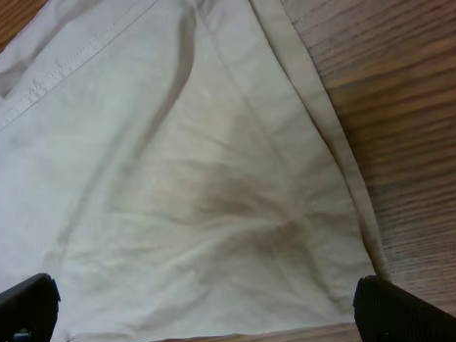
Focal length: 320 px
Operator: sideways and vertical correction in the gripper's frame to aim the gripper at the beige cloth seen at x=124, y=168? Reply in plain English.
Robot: In gripper coordinates, pointing the fingers straight at the beige cloth seen at x=124, y=168 calls for a shift of 6.4cm to the left and 2.6cm down.
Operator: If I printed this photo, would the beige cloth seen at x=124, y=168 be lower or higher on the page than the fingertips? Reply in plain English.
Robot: The beige cloth seen at x=124, y=168 is higher in the photo.
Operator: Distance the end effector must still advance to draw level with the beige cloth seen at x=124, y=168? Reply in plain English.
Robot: In the gripper's forward direction, the gap from the tips to the beige cloth seen at x=124, y=168 measures 15.5cm.
